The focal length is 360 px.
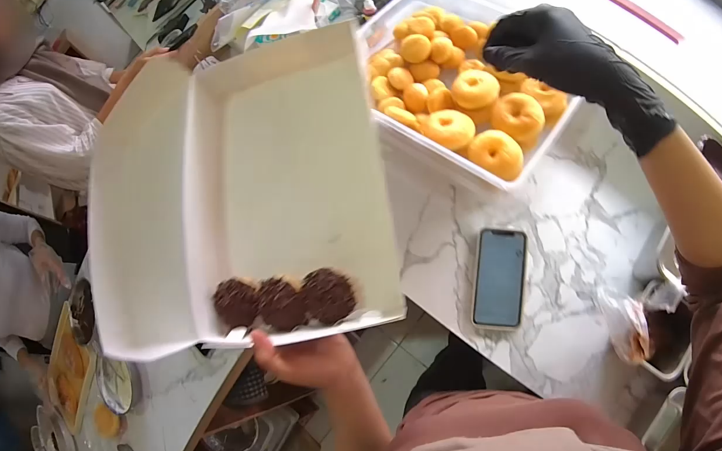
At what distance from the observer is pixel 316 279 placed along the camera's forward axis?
31.1 cm

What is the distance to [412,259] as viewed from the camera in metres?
0.56

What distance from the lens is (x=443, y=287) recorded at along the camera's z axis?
0.53m

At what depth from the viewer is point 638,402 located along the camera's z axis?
398mm

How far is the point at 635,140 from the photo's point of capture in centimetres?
18.4

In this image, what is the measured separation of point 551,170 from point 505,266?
0.18 m

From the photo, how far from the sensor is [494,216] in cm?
53.0

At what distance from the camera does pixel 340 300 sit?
30.7 cm

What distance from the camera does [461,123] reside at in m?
0.46

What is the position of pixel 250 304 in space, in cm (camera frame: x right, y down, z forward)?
(-10.4, 7.0, 31.7)

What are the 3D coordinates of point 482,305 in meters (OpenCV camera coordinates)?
(0.176, 0.117, 0.496)

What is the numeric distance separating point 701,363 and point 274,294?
365 mm

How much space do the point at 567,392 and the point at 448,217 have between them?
0.34m

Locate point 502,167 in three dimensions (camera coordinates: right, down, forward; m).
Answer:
(0.173, -0.074, 0.420)

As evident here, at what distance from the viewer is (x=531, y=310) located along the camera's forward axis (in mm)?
481
